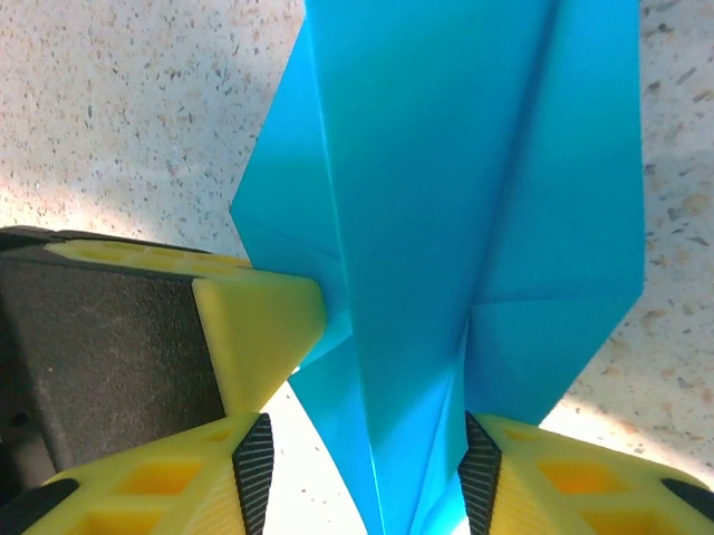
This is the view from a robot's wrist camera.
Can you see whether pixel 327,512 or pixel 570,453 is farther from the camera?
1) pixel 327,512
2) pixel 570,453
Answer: 1) pixel 327,512
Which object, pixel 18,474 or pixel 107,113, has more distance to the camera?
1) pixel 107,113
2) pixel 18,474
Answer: 1) pixel 107,113
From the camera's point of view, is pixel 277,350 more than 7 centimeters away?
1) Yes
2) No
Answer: 1) Yes
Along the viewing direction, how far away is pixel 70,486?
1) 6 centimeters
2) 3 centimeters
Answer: 1) 6 centimeters
